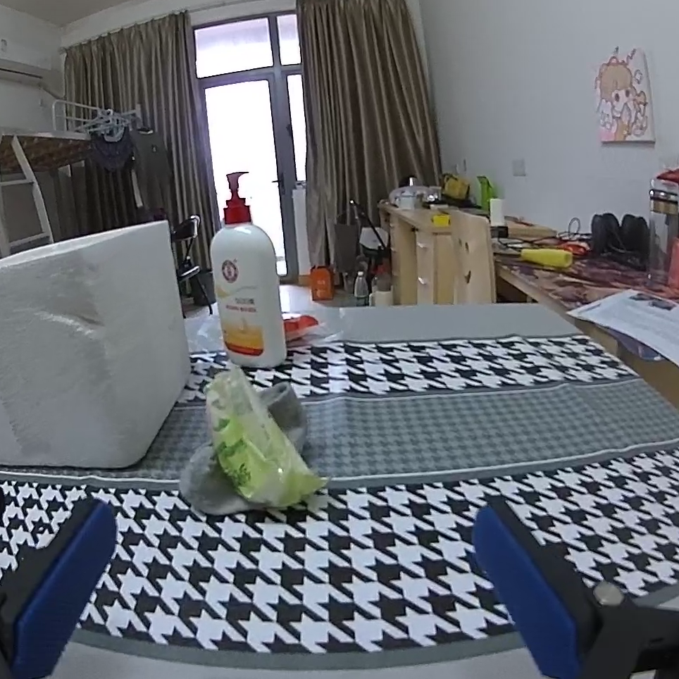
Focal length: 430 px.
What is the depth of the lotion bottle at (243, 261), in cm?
42.8
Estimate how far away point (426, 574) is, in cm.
19.5
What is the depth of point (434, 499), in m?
0.24
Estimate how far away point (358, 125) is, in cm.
312.8
